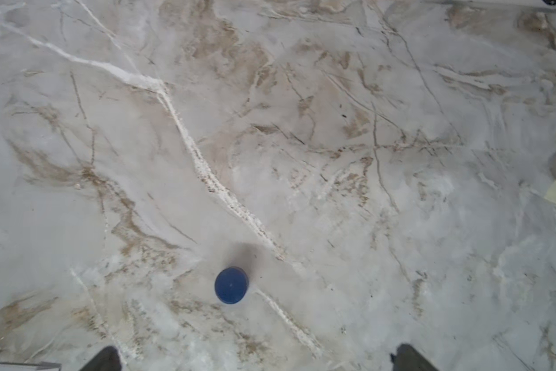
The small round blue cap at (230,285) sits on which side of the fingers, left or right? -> left
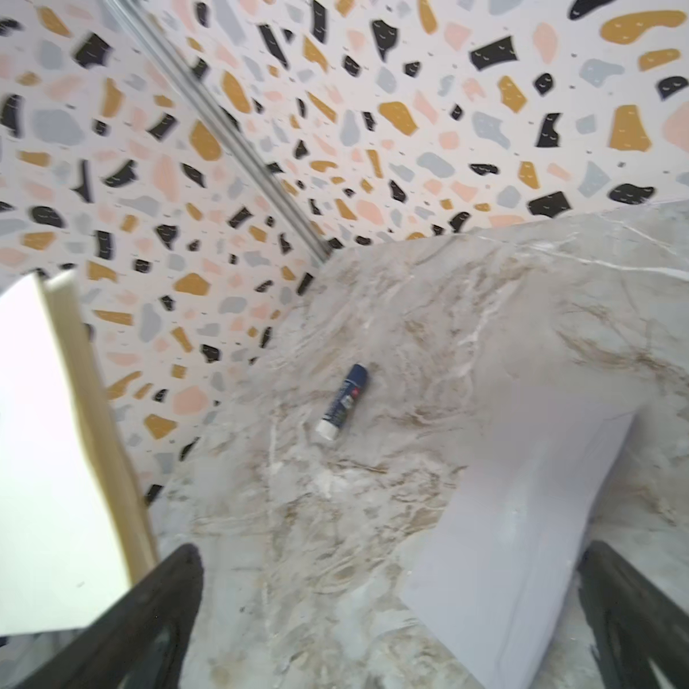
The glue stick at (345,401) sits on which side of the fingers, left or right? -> left
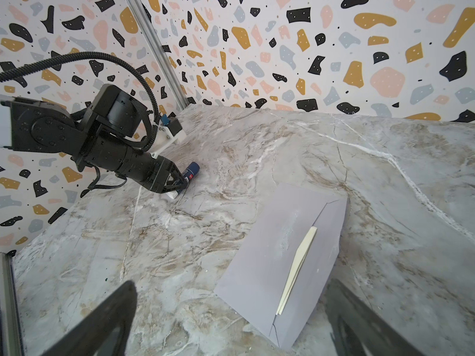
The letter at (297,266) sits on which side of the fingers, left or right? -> right
